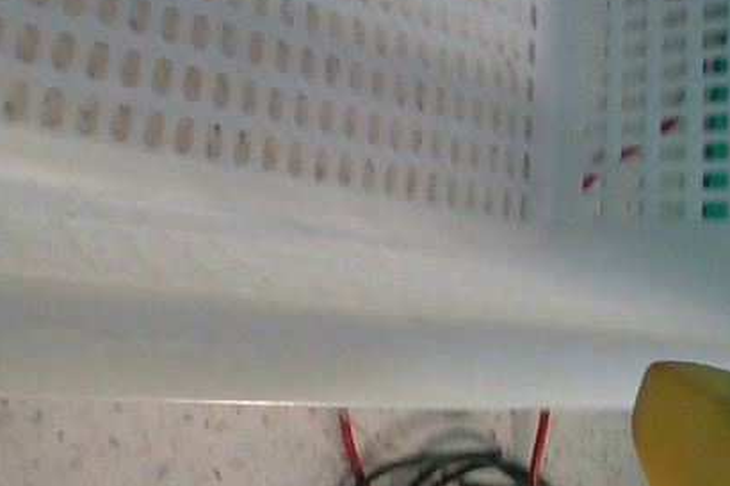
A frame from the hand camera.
The along-axis distance from the fingertips to the white basket near 380,59 works out to 163 millimeters.
The lateral shift required before the jaws line up with the white basket near 380,59 is 31 millimeters right.
